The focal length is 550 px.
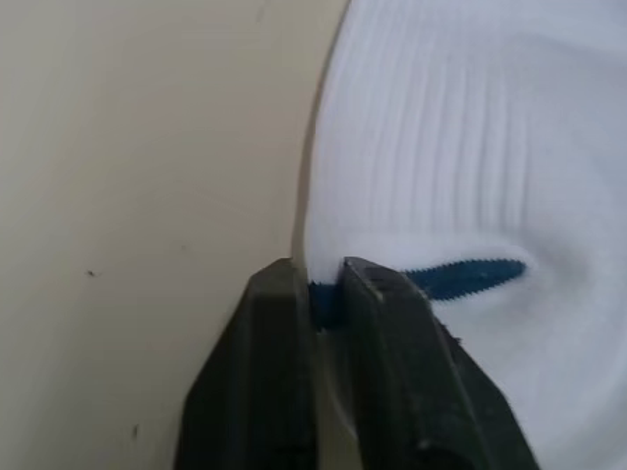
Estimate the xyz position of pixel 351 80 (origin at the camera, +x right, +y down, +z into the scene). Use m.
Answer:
(0.008, -0.033, 0.118)

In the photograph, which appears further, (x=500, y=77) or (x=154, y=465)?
(x=500, y=77)

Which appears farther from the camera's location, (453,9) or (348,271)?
(453,9)

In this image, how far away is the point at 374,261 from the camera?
0.103 metres

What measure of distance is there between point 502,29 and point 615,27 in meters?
0.027

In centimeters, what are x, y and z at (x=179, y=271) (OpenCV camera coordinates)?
(-2.4, 0.7, 9.9)

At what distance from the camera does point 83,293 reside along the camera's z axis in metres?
0.096

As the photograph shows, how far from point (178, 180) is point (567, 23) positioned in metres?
0.095

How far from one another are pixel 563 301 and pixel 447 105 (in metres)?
0.045

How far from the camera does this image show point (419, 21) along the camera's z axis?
126 mm

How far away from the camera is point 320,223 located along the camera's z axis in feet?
0.343

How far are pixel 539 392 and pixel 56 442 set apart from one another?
80 mm

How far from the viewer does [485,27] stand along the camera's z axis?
126mm

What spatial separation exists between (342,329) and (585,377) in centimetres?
4.2

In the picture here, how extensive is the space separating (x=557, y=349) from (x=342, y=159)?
5.2cm

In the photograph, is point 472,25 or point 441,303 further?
point 472,25

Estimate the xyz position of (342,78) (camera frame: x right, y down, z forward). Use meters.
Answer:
(0.006, -0.033, 0.118)

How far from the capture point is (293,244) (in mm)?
102

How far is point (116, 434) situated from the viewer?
88 mm

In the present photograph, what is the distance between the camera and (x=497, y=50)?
123 mm

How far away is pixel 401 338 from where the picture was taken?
0.070 meters
